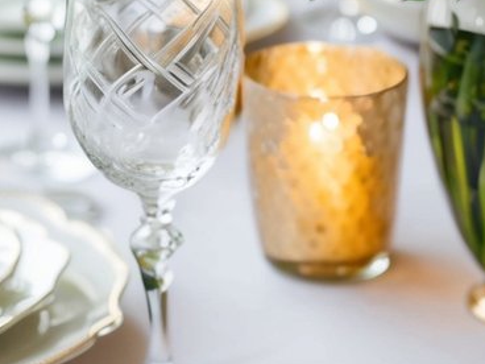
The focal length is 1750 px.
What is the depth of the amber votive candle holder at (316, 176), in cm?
104.3
